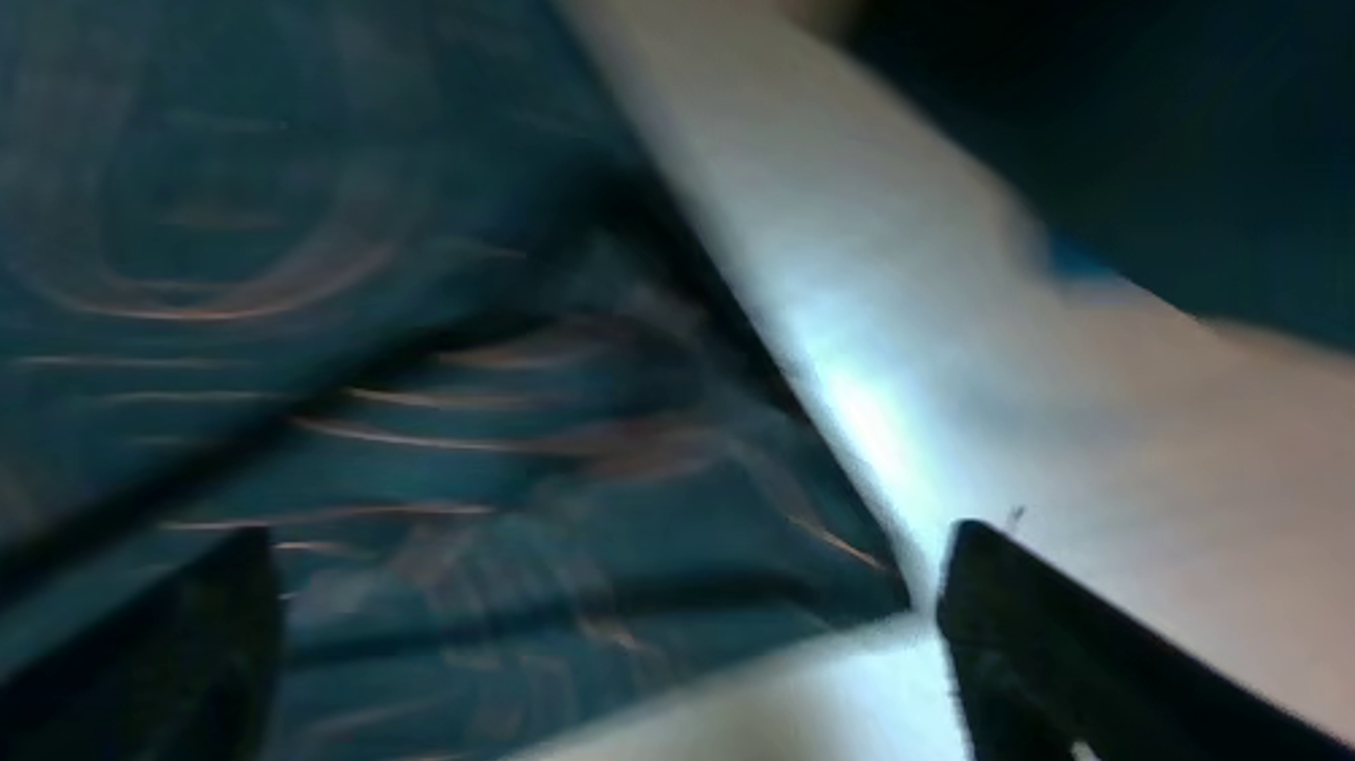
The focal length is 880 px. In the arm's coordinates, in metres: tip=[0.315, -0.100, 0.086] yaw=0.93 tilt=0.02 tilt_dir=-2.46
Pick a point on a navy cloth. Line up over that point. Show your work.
Navy cloth: at (190, 133)
Where the gripper would land: (614, 242)
Gap right in the image ≈ -0.087 m
Gap up in the image ≈ 0.023 m
Image right, in the arm's axes = (cos(yaw), sin(yaw)) = (cos(0.93), sin(0.93)) = (0.598, 0.802)
Image up, in the arm's axes = (-sin(yaw), cos(yaw)) = (-0.802, 0.598)
Move = gap right × image right + gap up × image up = -0.087 × (0.598, 0.802) + 0.023 × (-0.802, 0.598) = (-0.070, -0.056) m
New position = tip + move = (0.315, -0.100) + (-0.070, -0.056) = (0.245, -0.156) m
Distance to move = √((-0.070)² + (-0.056)²) = 0.090 m
Lined up before moving (within 0.02 m)? 0.090 ≥ 0.02, so no
